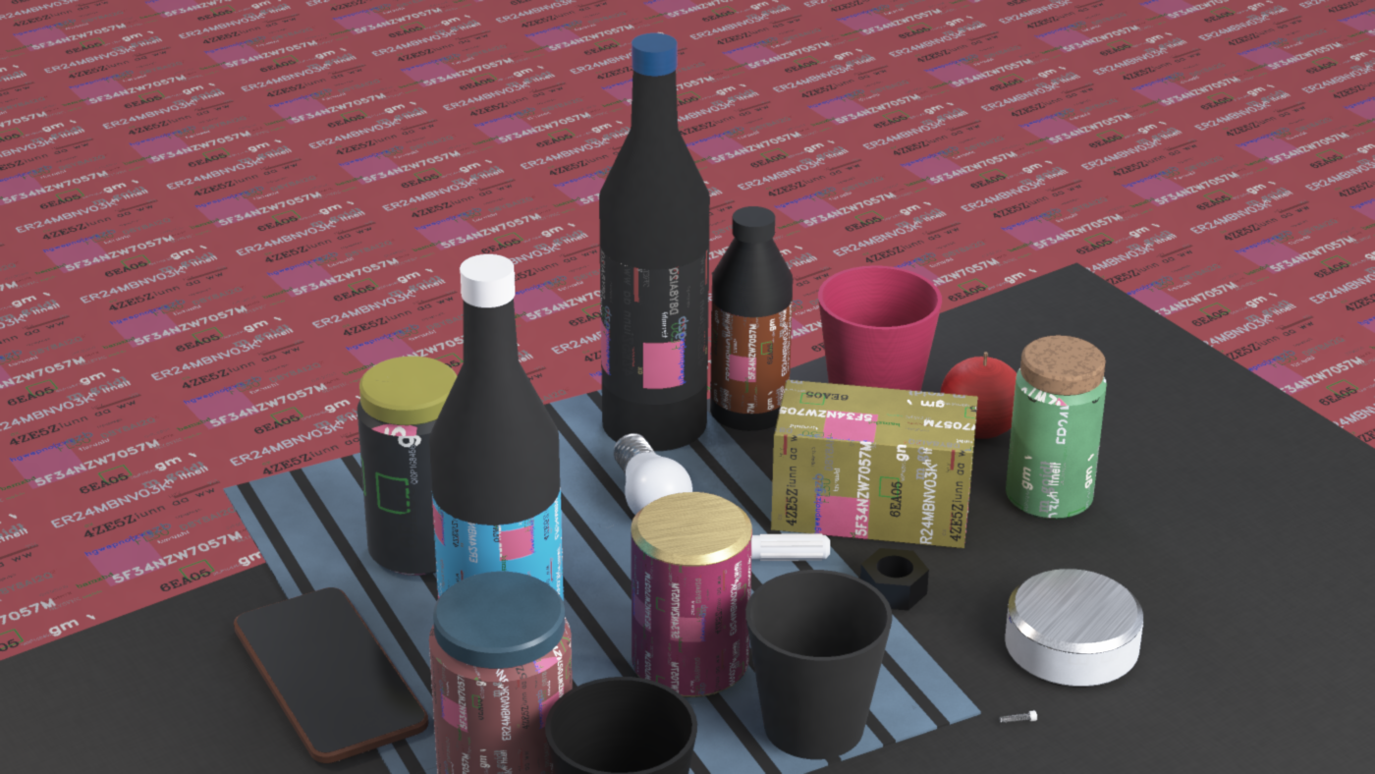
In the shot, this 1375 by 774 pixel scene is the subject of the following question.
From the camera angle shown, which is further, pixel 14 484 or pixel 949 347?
pixel 14 484

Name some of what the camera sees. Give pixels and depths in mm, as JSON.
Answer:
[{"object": "bottle", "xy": [654, 267], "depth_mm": 1710}, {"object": "jar", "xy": [401, 459], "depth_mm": 1610}]

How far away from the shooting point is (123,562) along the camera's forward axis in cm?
318.3

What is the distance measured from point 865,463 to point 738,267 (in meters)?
0.180

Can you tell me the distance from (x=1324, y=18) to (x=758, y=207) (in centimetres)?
307.9

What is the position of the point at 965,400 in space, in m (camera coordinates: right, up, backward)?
(0.189, -0.009, -1.706)

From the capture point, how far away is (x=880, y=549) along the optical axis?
1.662 metres

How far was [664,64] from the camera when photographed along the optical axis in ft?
5.427

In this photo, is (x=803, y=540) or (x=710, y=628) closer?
(x=710, y=628)

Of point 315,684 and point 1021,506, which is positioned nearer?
point 315,684

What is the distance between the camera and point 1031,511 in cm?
172.3

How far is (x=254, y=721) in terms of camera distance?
1547 millimetres

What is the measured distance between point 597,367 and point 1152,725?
2080mm

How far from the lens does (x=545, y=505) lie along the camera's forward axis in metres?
1.473

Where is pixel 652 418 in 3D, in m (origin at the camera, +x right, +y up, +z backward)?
(-0.025, -0.023, -1.777)

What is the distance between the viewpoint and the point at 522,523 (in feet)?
4.811

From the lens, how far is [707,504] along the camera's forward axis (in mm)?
1550

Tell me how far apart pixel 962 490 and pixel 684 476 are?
18.7 centimetres
